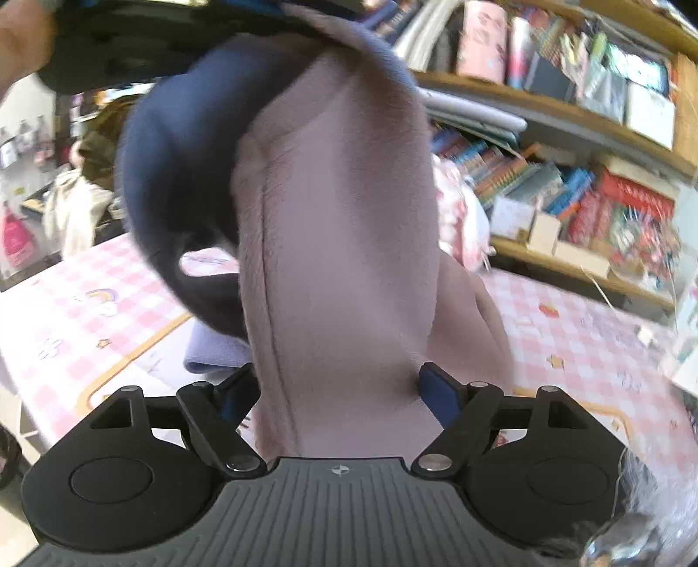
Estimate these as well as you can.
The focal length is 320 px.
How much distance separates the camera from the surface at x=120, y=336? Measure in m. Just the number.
0.289
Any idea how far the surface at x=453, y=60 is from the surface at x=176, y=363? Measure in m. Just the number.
0.652
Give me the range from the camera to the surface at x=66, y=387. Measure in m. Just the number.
0.214
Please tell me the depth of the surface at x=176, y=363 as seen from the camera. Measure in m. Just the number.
0.272
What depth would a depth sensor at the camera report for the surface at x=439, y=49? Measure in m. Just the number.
0.461
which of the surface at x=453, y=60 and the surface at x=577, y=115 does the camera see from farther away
surface at x=453, y=60
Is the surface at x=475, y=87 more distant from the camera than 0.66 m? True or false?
False
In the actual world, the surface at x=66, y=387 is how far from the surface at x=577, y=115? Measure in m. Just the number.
0.785
